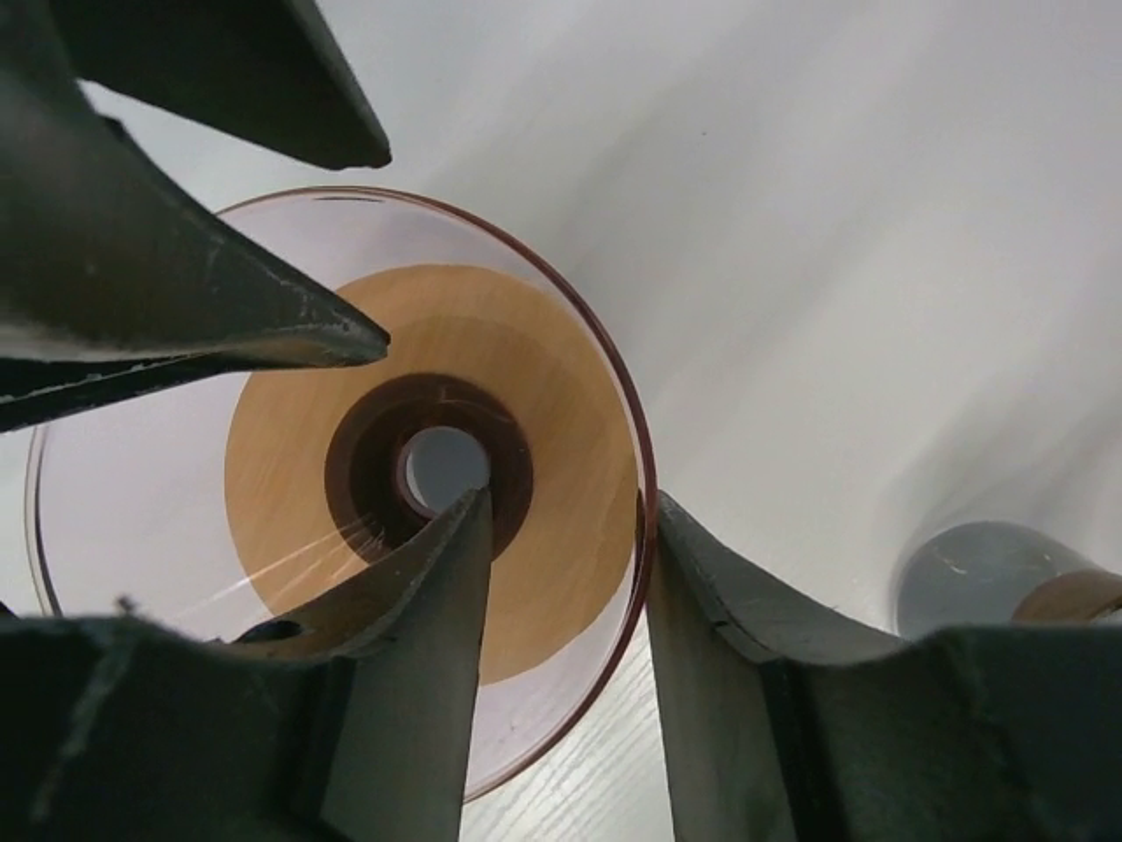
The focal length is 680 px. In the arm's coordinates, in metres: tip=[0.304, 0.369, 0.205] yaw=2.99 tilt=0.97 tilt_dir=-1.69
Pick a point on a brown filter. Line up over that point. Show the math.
Brown filter: pixel (493, 360)
Going straight down, the gripper lands at: (578, 478)
Error right in the image ≈ -0.019 m
Error up in the image ≈ 0.034 m
Image right, in the arm's axes = (cos(yaw), sin(yaw)) = (cos(2.99), sin(2.99)) = (-0.989, 0.151)
Image up, in the arm's axes = (-sin(yaw), cos(yaw)) = (-0.151, -0.989)
Move = error right × image right + error up × image up = -0.019 × (-0.989, 0.151) + 0.034 × (-0.151, -0.989) = (0.014, -0.036) m
New position = tip + move = (0.304, 0.369) + (0.014, -0.036) = (0.318, 0.333) m
Length of the move = √(0.014² + (-0.036)²) = 0.039 m
Already lined up (within 0.02 m)? 0.039 ≥ 0.02, so no
